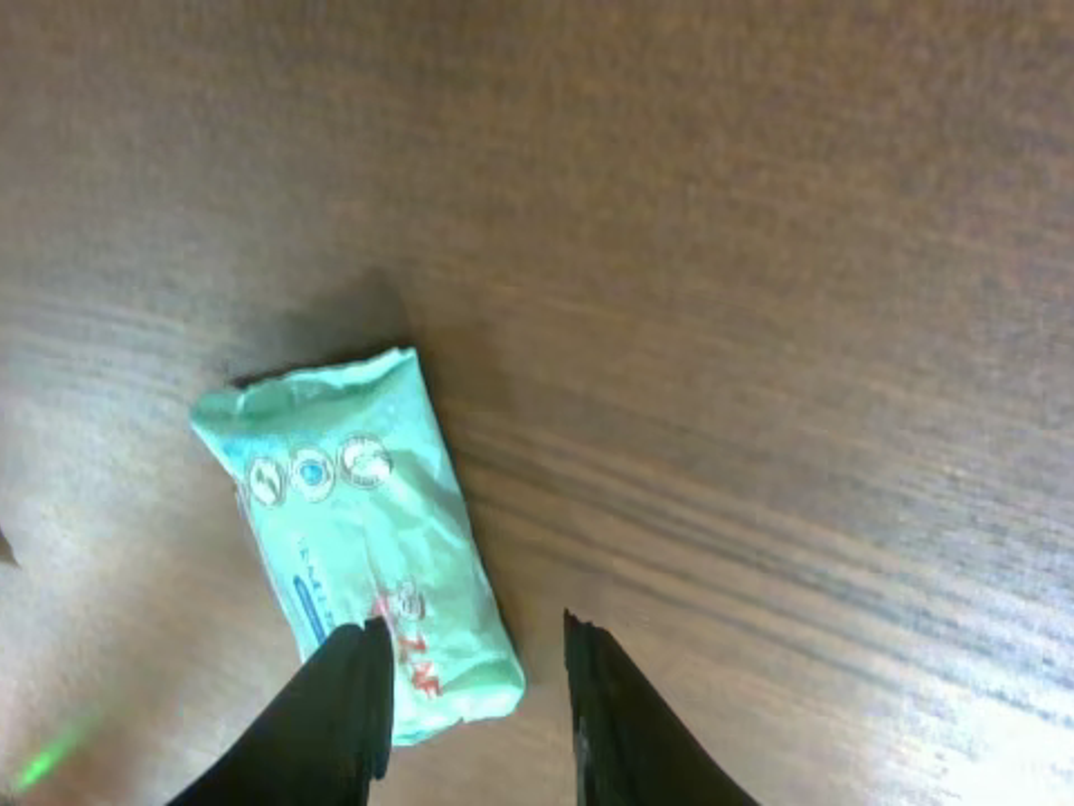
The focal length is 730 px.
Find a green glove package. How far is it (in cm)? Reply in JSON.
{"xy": [323, 437], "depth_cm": 18.0}
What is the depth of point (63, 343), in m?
0.244
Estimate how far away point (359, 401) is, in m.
0.179
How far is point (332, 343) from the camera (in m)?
0.200
